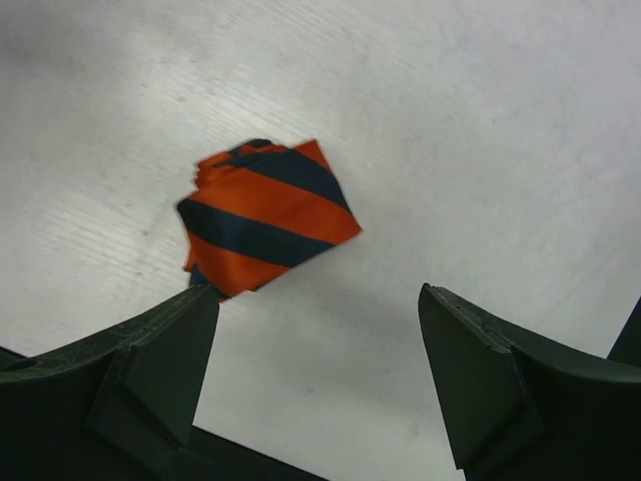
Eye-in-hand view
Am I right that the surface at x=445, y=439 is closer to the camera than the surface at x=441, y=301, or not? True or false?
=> False.
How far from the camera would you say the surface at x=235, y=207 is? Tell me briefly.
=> Somewhere near 20.0 cm.
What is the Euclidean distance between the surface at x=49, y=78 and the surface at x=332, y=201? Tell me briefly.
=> I'd say 19.2 cm.
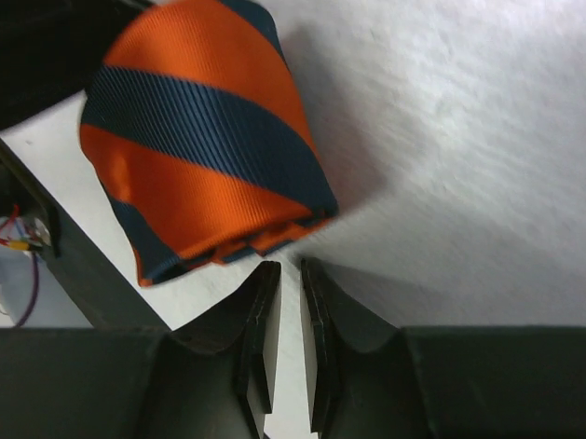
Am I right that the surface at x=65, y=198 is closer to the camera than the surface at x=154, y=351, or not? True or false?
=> False.
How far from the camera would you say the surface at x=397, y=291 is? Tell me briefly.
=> Somewhere near 12.9 cm.
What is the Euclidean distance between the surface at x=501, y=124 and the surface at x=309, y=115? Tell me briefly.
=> I'd say 6.0 cm.
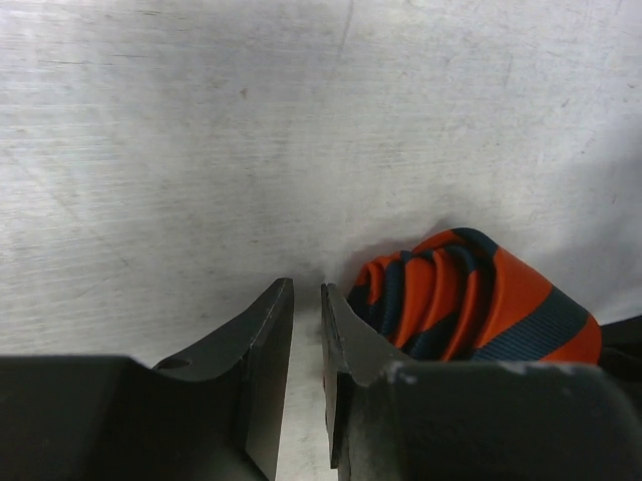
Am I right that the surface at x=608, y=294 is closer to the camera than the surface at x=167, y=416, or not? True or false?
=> False.
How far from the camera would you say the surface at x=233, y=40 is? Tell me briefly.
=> Somewhere near 11.1 cm.
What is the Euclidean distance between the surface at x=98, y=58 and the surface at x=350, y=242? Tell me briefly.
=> I'd say 10.0 cm.
